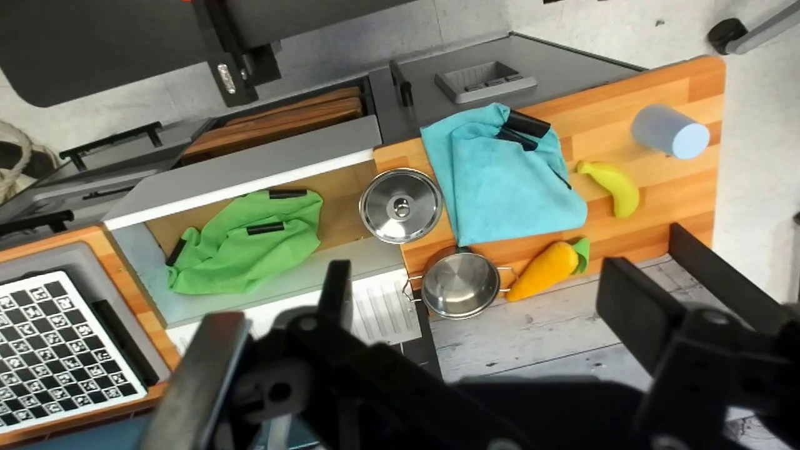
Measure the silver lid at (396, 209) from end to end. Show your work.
Actual size ≈ 9.7 cm
Edges: (372, 234), (429, 178)
Apparent size = √((429 - 372)² + (234 - 178)²) = 80 px
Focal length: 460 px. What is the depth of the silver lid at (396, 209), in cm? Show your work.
Depth = focal length × actual size / apparent size = 460 × 9.7 / 80 = 55.8 cm
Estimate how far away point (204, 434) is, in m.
0.08
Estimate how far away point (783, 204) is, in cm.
126.3
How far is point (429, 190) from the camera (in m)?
0.53
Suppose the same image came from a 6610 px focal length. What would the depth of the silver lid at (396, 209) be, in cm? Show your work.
Depth = focal length × actual size / apparent size = 6610 × 9.7 / 80 = 801.5 cm
